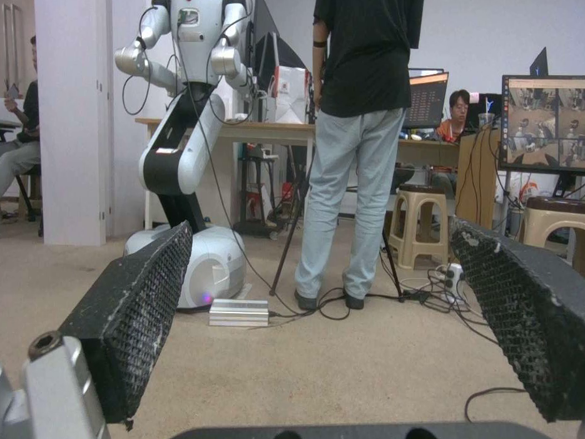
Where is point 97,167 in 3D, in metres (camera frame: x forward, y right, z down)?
(1.970, -1.272, -0.254)

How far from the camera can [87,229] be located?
79.33 inches

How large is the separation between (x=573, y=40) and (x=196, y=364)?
16.692 ft

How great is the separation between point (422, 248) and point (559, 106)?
86.0 cm

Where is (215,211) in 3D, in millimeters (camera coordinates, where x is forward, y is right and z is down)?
(2263, -573, -41)

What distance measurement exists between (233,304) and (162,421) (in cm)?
52.8

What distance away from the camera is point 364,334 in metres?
1.194

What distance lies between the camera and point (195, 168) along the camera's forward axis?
1271 millimetres

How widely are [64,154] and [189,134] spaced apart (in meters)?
1.102

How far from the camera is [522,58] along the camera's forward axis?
3.780 m

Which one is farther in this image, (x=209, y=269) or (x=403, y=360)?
(x=209, y=269)

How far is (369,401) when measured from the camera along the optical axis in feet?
2.784

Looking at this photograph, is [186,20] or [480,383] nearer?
[480,383]

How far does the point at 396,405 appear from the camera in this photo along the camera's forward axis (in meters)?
0.838

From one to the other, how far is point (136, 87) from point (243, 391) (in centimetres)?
202.3

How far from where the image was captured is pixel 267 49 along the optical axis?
8.385ft

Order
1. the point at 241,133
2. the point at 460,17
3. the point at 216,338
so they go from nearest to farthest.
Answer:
1. the point at 216,338
2. the point at 241,133
3. the point at 460,17

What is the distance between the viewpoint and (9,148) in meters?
2.106

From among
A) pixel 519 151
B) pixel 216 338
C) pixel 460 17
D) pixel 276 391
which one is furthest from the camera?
pixel 460 17

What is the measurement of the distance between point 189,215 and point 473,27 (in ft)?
13.593

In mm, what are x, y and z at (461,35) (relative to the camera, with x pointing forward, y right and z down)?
(3864, 2158, -1765)

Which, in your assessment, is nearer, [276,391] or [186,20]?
[276,391]

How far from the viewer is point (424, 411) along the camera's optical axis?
821 millimetres
